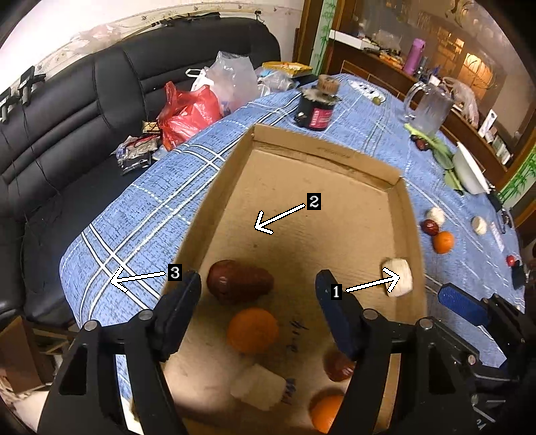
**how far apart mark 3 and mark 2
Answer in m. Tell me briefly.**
~0.138 m

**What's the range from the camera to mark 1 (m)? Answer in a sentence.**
It's about 0.152 m away.

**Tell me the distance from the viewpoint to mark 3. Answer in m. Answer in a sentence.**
It's roughly 0.134 m from the lens.

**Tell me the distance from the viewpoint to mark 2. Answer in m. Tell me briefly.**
Roughly 0.190 m.

